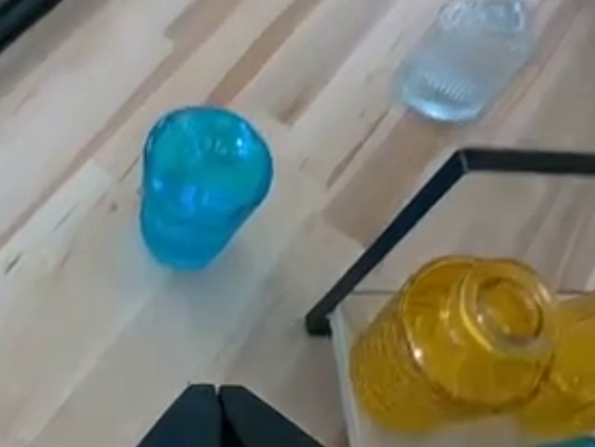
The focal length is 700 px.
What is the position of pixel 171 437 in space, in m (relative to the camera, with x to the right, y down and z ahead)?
(-0.015, 0.025, 0.080)

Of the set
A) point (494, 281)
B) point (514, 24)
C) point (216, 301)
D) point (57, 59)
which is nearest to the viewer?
point (494, 281)

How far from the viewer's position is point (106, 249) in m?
0.413

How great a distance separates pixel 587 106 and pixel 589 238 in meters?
0.120

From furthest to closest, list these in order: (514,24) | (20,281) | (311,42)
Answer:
(311,42) → (514,24) → (20,281)

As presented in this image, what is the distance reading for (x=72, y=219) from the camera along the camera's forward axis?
0.415 m

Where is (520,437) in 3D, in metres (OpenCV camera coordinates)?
(0.117, 0.115, 0.394)

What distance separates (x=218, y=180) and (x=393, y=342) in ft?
0.383

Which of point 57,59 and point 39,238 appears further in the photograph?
point 57,59

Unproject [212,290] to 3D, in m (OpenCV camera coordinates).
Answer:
(-0.052, 0.041, 0.423)

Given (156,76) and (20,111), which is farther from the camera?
(156,76)

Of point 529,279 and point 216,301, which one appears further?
point 216,301

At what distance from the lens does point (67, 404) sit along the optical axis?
0.362 metres

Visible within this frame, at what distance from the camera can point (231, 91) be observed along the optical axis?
1.636 ft

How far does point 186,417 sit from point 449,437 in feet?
1.041

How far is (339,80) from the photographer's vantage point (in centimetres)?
53.5

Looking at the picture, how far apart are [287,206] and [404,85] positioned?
0.144m

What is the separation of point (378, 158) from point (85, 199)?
207mm

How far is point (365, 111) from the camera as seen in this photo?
0.529 metres

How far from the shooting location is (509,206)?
52.8 cm

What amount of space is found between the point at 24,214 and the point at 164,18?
19.0cm

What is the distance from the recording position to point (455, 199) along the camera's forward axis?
1.693ft

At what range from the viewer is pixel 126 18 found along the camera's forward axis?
50.0 cm
